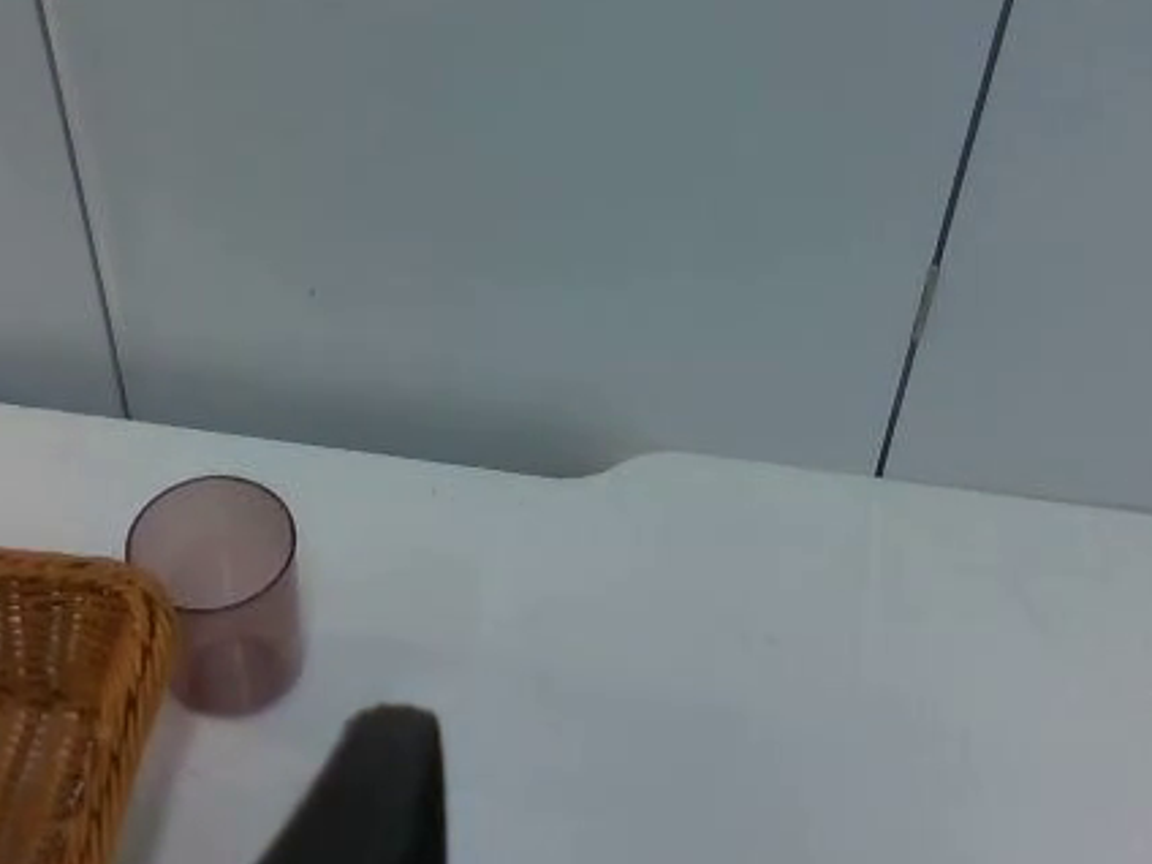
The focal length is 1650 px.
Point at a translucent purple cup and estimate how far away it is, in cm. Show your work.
Location: (213, 539)
Edges: (205, 476), (222, 712)
Apparent size = √((222 − 205)² + (712 − 476)²) = 237 px
Real size ≈ 10.1 cm
Depth = focal length × real size ÷ apparent size = 1650 × 10.1 ÷ 237 = 70.3 cm
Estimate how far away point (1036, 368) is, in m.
0.780
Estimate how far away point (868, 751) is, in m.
0.728
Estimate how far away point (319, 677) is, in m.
0.742
